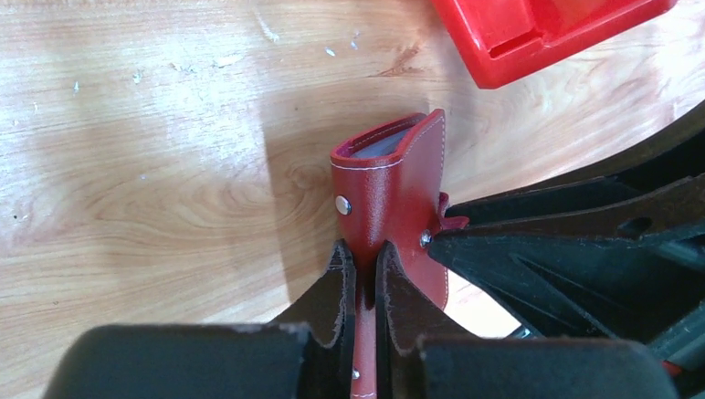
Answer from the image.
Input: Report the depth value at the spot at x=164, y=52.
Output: 4.6in.
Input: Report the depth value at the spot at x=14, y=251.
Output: 4.3in.
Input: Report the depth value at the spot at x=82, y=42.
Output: 4.1in.
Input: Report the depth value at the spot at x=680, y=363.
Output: 4.5in.
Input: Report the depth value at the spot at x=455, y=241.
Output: 6.1in.
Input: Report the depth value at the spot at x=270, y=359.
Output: 1.2in.
